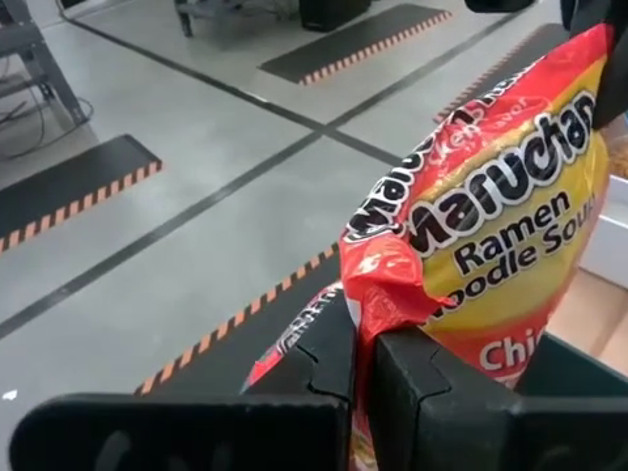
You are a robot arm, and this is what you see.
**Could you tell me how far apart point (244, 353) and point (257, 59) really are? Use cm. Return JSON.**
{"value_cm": 228}

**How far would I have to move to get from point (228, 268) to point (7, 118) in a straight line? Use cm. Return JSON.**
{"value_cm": 205}

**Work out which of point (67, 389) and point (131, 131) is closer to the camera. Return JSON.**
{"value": "point (67, 389)"}

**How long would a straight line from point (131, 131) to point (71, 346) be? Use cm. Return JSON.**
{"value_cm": 141}

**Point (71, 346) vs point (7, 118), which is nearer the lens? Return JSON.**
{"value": "point (71, 346)"}

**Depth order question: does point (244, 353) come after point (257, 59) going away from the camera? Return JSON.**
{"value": false}

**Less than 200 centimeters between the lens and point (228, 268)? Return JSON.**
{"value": true}

